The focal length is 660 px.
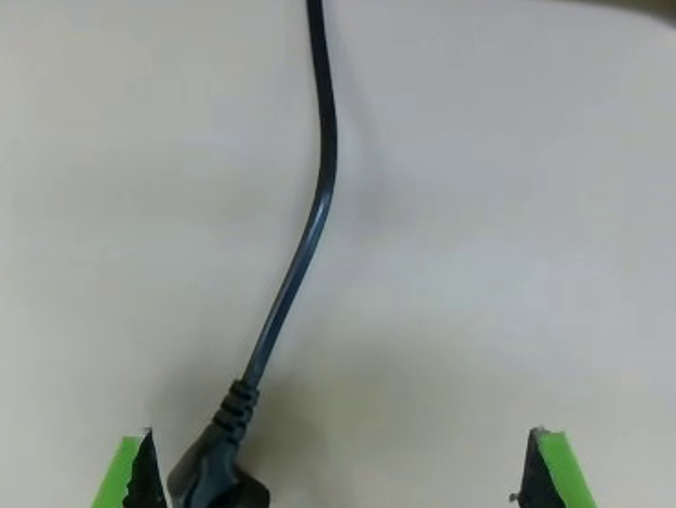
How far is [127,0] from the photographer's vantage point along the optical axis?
0.257 metres

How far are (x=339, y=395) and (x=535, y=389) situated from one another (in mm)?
80

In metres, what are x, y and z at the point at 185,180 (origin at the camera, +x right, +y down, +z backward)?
(-0.060, -0.029, -0.259)

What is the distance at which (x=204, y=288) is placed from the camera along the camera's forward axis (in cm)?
26.0

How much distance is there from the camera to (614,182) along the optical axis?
0.838 ft

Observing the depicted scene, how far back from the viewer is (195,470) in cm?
23.7

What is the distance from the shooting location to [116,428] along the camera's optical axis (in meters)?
0.262

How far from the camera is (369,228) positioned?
0.258 metres

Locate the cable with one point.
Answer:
(327, 158)

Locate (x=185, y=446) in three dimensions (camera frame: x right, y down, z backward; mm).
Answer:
(-63, 79, -261)

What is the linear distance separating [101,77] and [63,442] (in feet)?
0.512

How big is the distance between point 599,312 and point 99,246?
206 mm

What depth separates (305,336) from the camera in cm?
25.9

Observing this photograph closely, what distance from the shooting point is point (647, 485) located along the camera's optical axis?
10.15 inches

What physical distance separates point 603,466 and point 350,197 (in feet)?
0.511
